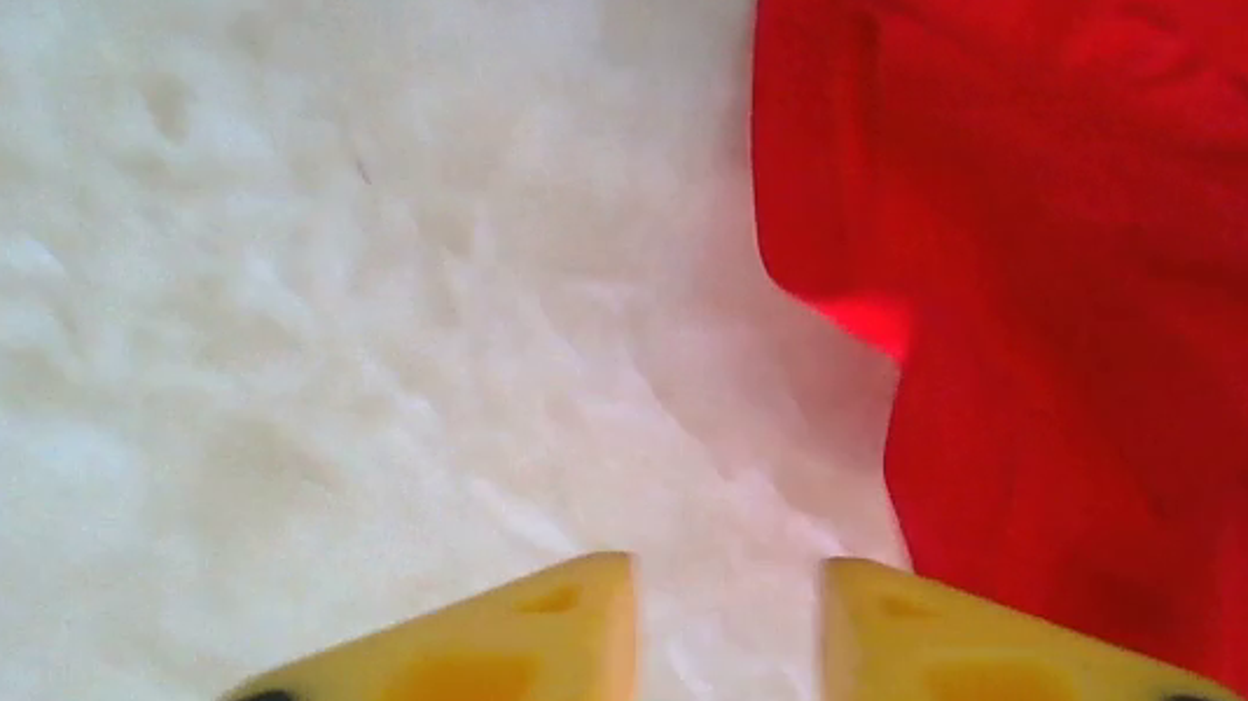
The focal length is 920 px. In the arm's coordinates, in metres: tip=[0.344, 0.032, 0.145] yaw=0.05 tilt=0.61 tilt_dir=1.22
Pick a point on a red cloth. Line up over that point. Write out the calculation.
Red cloth: at (1118, 85)
Where the gripper would land: (582, 464)
Gap right in the picture ~ 0.128 m
Gap up in the picture ~ 0.094 m
Picture right, in the arm's axes = (cos(yaw), sin(yaw)) = (cos(0.05), sin(0.05)) = (0.999, 0.050)
Picture up, in the arm's axes = (-sin(yaw), cos(yaw)) = (-0.050, 0.999)
Move = gap right * picture right + gap up * picture up = 0.128 * (0.999, 0.050) + 0.094 * (-0.050, 0.999) = (0.123, 0.100) m
Goal = tip + move = (0.344, 0.032) + (0.123, 0.100) = (0.467, 0.132) m
Length of the move = sqrt(0.123**2 + 0.100**2) = 0.159 m
Lined up already (within 0.02 m)? 0.159 >= 0.02, so no
